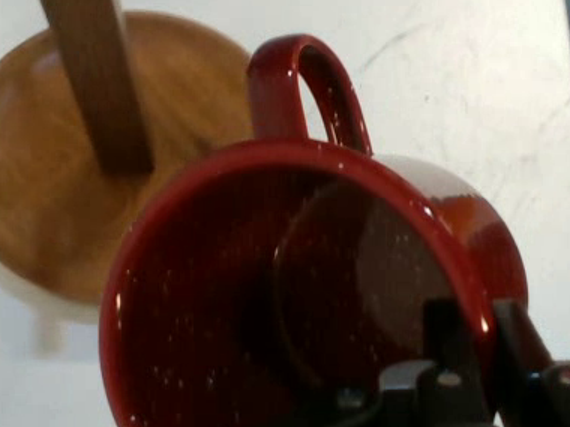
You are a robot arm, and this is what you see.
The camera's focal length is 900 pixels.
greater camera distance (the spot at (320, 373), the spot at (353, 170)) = the spot at (320, 373)
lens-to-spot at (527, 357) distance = 0.153 m
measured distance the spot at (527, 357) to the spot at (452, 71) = 0.307 m
